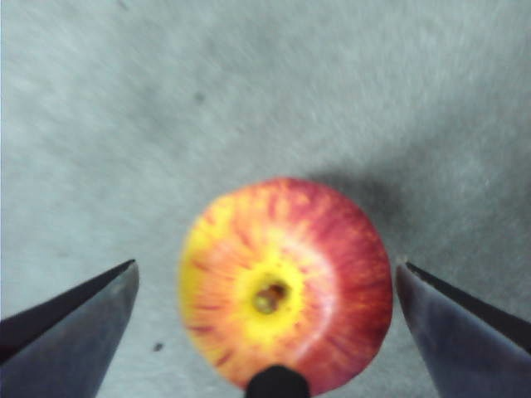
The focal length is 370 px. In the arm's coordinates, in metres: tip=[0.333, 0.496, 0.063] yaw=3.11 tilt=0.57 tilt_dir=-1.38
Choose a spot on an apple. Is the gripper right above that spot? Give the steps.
Apple: at (284, 282)
Going straight down, the gripper lands at: (271, 270)
Offset right in the image ≈ 0.007 m
Offset up in the image ≈ -0.003 m
Image right, in the arm's axes = (cos(yaw), sin(yaw)) = (cos(3.11), sin(3.11)) = (-1.000, 0.032)
Image up, in the arm's axes = (-sin(yaw), cos(yaw)) = (-0.032, -1.000)
Move = offset right × image right + offset up × image up = 0.007 × (-1.000, 0.032) + (-0.003) × (-0.032, -1.000) = (-0.007, 0.003) m
Goal = tip + move = (0.333, 0.496) + (-0.007, 0.003) = (0.326, 0.499) m
Length of the move = √((-0.007)² + 0.003²) = 0.008 m
Lined up (within 0.02 m)? 0.008 < 0.02, so yes
